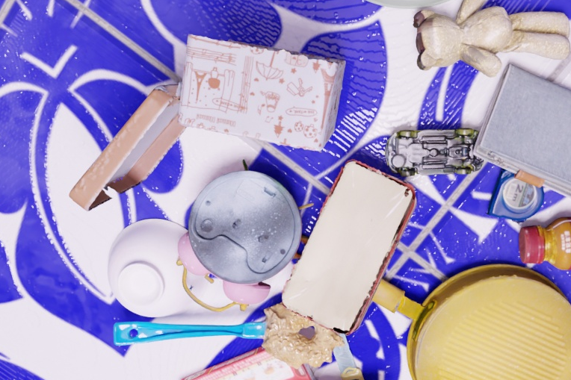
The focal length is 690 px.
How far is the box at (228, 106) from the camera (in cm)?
65.1
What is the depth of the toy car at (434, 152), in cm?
72.0
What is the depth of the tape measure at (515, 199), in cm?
73.3
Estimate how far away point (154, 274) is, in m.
0.727
